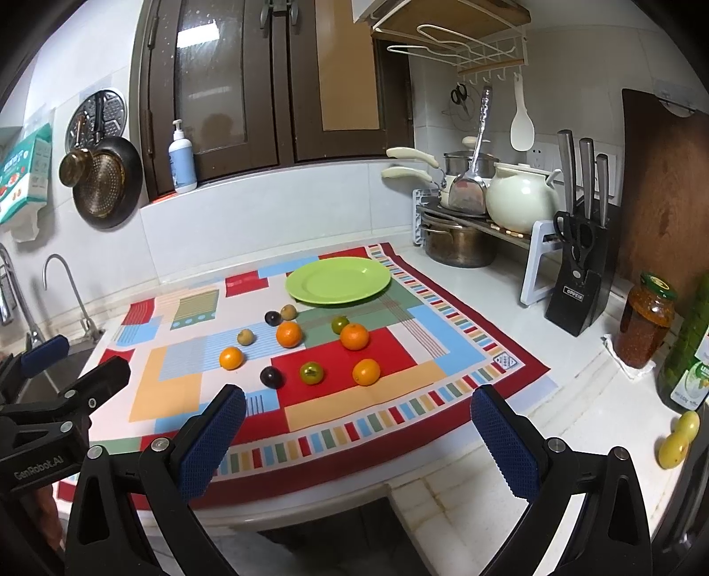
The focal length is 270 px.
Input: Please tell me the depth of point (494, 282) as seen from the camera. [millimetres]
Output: About 558 mm
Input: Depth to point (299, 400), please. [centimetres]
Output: About 32 cm
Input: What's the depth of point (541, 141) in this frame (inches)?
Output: About 18 in
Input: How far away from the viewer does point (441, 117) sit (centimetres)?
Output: About 62 cm
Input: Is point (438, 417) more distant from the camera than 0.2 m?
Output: Yes
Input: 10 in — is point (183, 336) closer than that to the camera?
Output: No
